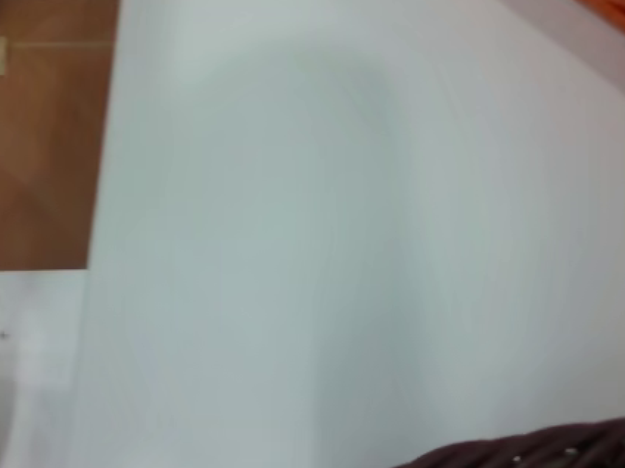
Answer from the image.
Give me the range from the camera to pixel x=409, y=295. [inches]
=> Approximately 11.4 inches.
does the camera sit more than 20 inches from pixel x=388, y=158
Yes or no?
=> No.
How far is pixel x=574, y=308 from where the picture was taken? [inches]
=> Approximately 11.2 inches.
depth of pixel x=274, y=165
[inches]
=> Approximately 12.4 inches.
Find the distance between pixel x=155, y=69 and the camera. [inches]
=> Approximately 13.3 inches.
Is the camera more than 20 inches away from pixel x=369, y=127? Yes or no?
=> No.
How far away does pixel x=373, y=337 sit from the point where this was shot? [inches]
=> Approximately 11.1 inches.
